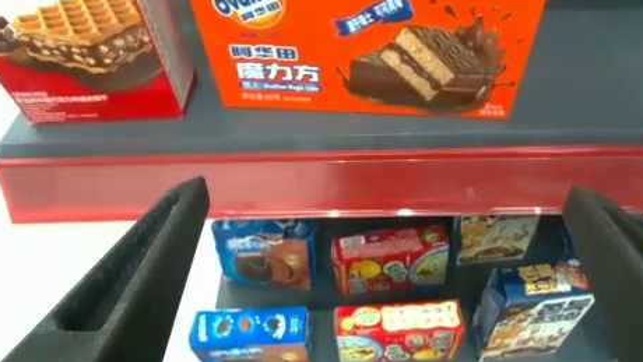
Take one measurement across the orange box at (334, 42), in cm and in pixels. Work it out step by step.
Real size ≈ 14.9 cm
Opposite edges: (206, 42), (531, 42)
Apparent size = 531 - 206 = 325 px
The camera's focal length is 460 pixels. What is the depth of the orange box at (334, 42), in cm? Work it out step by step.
Depth = focal length · real size / apparent size = 460 · 14.9 / 325 = 21.1 cm
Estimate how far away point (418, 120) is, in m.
0.239
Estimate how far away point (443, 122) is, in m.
0.238
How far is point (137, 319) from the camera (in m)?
0.088
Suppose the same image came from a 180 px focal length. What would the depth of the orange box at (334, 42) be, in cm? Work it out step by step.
Depth = focal length · real size / apparent size = 180 · 14.9 / 325 = 8.3 cm
